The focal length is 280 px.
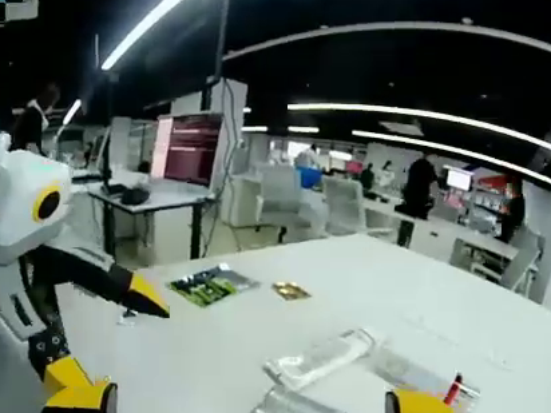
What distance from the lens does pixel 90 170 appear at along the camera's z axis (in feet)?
4.165

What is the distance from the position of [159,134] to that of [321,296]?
0.743 metres

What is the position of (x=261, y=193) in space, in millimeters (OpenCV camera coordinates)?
(-140, -137, 2894)

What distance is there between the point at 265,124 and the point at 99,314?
221.77 inches

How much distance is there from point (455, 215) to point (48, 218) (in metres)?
4.385

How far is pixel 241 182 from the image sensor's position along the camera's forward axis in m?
3.587

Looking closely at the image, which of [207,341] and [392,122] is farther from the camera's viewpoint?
[392,122]

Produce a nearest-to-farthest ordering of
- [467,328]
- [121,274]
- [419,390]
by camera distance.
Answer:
1. [121,274]
2. [419,390]
3. [467,328]

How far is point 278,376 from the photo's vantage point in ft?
0.939

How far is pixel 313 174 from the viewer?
3.150 meters

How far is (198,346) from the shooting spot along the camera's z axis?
0.324m

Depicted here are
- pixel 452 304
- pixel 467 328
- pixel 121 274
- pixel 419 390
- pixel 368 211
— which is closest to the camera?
pixel 121 274

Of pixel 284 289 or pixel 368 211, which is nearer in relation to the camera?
pixel 284 289

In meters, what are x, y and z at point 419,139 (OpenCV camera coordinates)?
(2.879, -1.444, 5.084)

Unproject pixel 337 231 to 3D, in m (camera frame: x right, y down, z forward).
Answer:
(0.487, 0.188, 2.175)

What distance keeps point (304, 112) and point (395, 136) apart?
1916mm

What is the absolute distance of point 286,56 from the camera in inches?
151.08

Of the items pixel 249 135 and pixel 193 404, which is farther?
pixel 249 135

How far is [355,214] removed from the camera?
78.91 inches

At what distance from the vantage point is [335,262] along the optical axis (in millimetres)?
773

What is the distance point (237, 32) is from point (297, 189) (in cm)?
223.3

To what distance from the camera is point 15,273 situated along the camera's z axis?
0.119 m

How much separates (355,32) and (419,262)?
9.716ft
